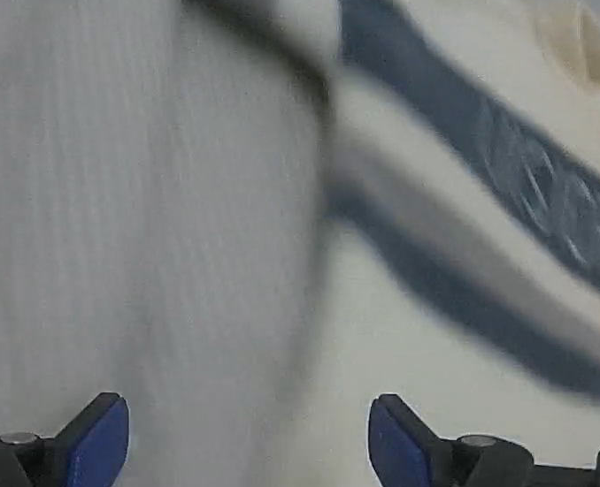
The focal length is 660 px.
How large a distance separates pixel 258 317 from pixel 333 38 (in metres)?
0.164

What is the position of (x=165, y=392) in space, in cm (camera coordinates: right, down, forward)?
(-4.5, 5.0, 21.4)

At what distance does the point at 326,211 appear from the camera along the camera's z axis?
0.948 feet

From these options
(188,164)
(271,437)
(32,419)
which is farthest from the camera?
(188,164)

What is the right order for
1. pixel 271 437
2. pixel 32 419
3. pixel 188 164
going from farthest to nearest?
pixel 188 164 > pixel 271 437 > pixel 32 419

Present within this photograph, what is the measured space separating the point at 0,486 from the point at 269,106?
24.9 centimetres

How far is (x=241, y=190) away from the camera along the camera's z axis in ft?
0.902

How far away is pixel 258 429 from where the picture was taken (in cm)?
22.3

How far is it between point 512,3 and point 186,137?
39.5 cm

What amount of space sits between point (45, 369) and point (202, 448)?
0.058m

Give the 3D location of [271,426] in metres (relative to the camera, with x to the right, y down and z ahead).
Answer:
(-0.010, 0.064, 0.225)

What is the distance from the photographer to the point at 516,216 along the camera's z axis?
0.364 meters

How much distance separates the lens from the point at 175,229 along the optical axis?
0.830ft

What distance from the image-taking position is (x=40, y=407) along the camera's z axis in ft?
0.614

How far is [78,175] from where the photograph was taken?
24.2cm

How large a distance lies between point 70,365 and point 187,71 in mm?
155

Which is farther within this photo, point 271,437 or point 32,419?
point 271,437

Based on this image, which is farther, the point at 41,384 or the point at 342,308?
the point at 342,308

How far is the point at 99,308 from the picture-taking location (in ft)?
0.715

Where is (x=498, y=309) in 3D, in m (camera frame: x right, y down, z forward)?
(0.100, 0.033, 0.319)

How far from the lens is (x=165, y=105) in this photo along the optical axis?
27.8cm

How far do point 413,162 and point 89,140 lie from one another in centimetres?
16.3

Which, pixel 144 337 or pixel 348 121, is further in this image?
pixel 348 121
